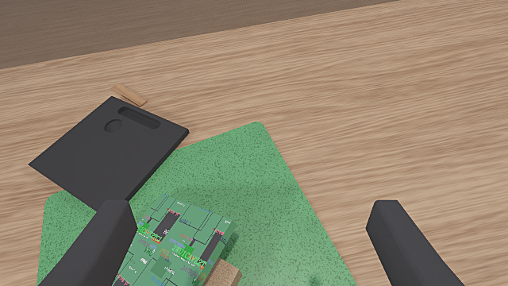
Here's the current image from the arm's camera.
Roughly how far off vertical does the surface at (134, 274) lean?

68°

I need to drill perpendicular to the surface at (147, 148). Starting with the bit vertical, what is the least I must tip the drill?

0°

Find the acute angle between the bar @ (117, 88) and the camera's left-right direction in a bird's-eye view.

37°

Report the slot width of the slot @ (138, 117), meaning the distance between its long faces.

2 centimetres

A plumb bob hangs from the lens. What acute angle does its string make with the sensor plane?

53°

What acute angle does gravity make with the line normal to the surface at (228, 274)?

0°

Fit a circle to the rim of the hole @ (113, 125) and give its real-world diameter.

3 centimetres

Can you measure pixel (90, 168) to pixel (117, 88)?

18 centimetres

